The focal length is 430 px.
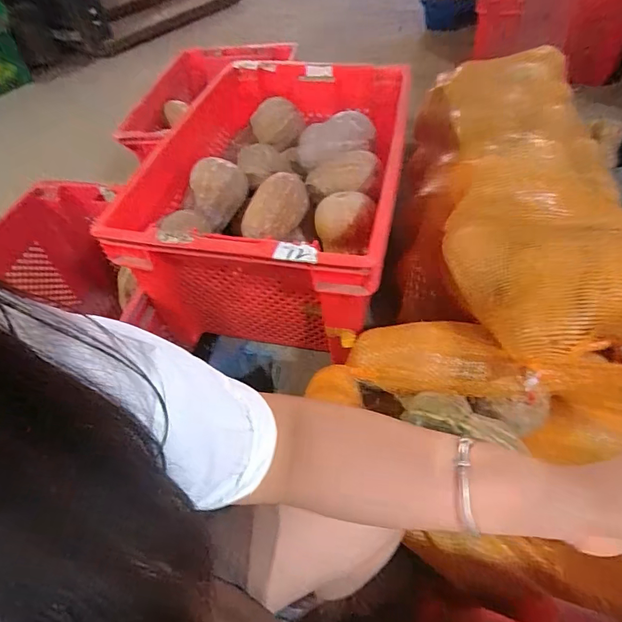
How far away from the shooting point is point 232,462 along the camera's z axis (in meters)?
0.29

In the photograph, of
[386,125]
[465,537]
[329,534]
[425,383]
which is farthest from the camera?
[386,125]

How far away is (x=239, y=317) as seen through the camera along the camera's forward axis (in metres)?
0.81

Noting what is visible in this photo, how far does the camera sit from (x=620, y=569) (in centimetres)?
49.4

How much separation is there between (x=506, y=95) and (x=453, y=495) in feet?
3.06

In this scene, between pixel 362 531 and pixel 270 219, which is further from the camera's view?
pixel 270 219

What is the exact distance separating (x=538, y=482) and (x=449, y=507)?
60 millimetres

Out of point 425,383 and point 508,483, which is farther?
point 425,383

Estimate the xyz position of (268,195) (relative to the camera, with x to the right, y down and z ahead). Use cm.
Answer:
(-7.2, -19.4, 71.9)

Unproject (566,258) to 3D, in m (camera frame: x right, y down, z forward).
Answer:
(0.361, -0.074, 0.604)

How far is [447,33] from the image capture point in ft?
7.57

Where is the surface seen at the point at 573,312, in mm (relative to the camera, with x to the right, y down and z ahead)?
(354, 2, 576)

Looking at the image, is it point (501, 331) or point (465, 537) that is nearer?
point (465, 537)

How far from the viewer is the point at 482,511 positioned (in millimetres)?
290

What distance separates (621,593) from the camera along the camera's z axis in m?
0.48

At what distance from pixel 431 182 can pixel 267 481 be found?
703mm

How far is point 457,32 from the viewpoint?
7.315 ft

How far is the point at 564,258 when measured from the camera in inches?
23.83

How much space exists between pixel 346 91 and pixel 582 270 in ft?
2.25

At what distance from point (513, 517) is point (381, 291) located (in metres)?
0.59

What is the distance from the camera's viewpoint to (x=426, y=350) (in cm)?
60.1

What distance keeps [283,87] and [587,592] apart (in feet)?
3.62

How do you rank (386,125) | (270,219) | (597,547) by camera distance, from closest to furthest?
(597,547) → (270,219) → (386,125)
